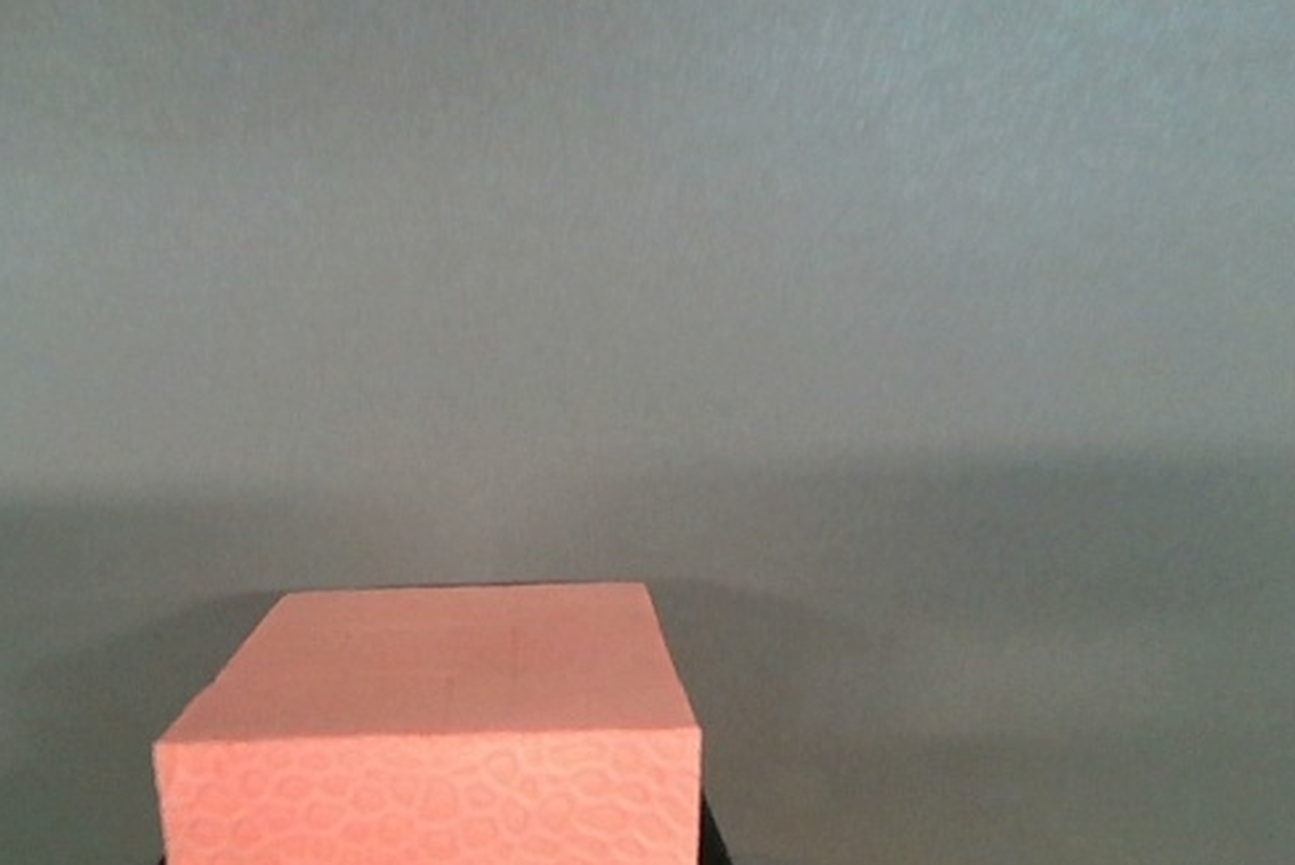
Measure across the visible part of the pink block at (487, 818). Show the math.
Real size ~ 5.9 cm
Opposite edges: (163, 818), (698, 818)
Size in the image = 698 - 163 = 535 px
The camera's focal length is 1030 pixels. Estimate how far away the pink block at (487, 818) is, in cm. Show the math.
Depth = focal length * real size / size in the image = 1030 * 5.9 / 535 = 11.4 cm
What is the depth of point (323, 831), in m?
0.112
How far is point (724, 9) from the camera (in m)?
0.182
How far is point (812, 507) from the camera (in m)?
0.191
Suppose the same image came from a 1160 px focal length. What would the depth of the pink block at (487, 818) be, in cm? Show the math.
Depth = focal length * real size / size in the image = 1160 * 5.9 / 535 = 12.8 cm
